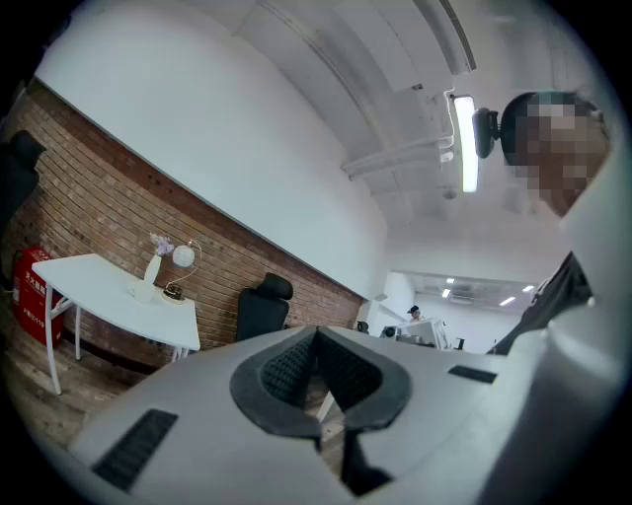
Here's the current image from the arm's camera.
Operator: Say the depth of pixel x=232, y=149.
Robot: 35.7 in
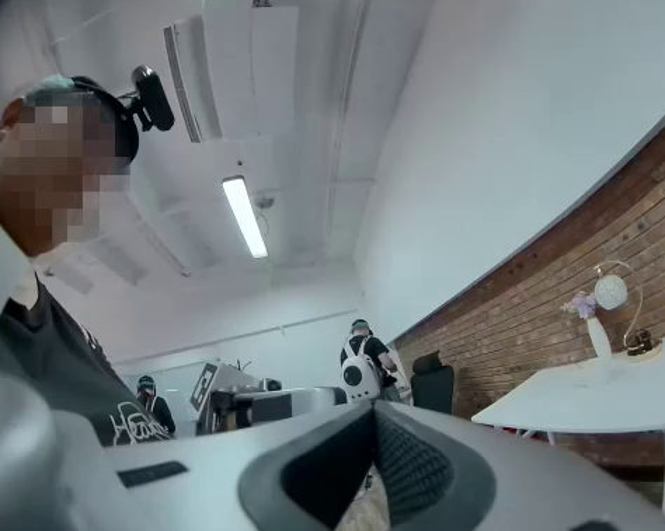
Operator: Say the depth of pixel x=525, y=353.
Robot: 35.7 in
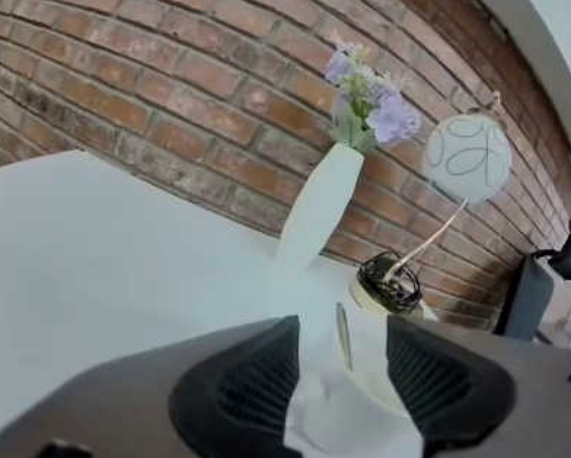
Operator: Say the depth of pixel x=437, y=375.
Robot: 2.2 in
